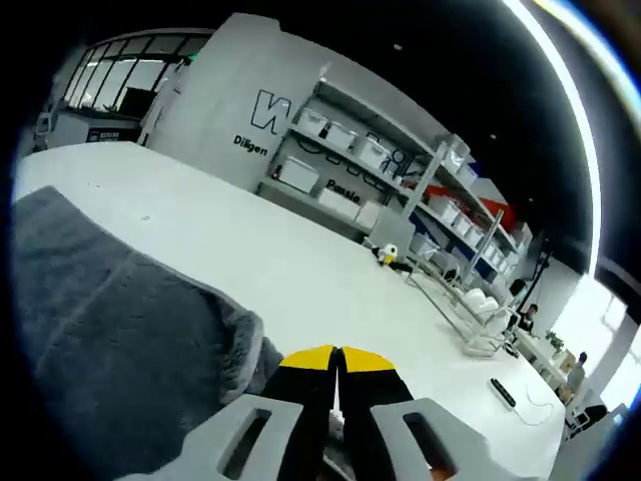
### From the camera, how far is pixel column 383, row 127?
209.5 cm or so.

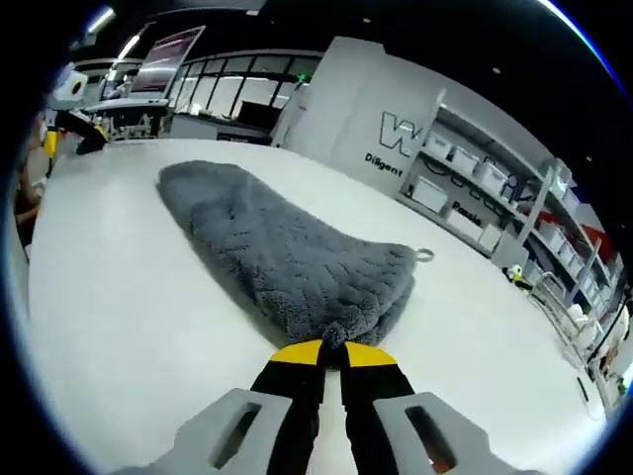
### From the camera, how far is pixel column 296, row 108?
225.6 cm or so.

